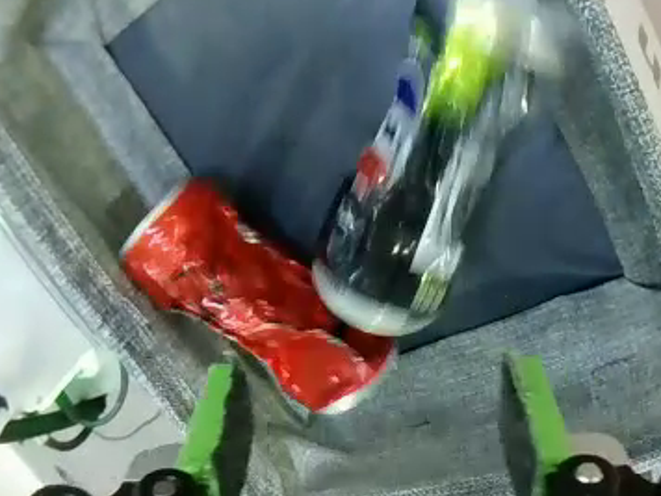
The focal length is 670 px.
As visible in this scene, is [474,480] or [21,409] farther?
[21,409]

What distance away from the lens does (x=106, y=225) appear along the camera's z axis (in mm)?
288

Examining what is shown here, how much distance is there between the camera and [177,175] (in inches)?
12.27

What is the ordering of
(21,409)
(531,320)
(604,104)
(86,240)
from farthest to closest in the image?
(21,409), (531,320), (86,240), (604,104)

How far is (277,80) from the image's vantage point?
0.911 ft

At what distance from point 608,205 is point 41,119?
24.4 cm

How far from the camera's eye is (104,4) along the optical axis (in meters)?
0.273

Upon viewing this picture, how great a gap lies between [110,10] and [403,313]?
0.595 feet

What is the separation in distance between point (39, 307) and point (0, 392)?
8.5cm

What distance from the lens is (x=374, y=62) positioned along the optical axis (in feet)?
0.868

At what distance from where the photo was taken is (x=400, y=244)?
0.243 m

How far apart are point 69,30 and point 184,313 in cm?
13.8

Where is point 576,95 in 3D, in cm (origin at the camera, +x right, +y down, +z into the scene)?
(9.5, -5.9, 24.5)

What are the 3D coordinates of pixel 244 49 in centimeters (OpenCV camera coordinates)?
(-3.7, -8.3, 27.4)

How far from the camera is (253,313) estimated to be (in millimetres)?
277

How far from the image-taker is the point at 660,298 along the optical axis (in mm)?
268

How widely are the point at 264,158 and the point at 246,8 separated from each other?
0.223 feet

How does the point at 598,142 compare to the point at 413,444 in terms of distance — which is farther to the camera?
the point at 413,444

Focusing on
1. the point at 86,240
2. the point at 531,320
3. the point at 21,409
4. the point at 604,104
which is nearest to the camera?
the point at 604,104

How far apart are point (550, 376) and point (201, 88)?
0.681 ft

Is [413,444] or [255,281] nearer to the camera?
[255,281]

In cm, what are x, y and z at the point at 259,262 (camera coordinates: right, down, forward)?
(-2.9, 0.6, 27.6)

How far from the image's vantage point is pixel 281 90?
0.280 metres
